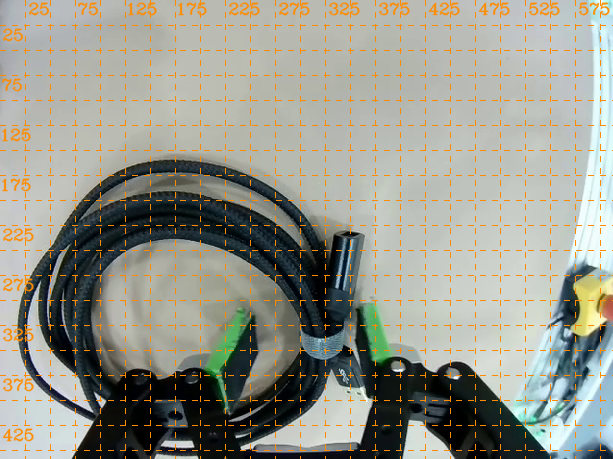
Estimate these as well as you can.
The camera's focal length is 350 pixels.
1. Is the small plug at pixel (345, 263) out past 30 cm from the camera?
nope
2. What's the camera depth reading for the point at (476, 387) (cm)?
9
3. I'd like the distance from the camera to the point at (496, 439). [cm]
7
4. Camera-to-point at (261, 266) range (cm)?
13
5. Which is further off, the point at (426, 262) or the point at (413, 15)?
point at (426, 262)
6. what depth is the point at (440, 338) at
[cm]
18
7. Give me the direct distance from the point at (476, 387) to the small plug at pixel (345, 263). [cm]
7
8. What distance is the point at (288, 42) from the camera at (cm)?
11
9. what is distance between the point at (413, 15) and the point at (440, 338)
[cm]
16
